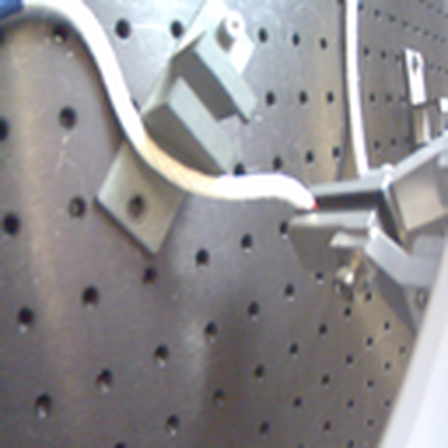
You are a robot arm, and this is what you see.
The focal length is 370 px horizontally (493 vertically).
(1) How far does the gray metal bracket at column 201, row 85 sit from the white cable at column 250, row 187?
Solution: 34 mm
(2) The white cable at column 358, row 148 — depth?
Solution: 220 mm
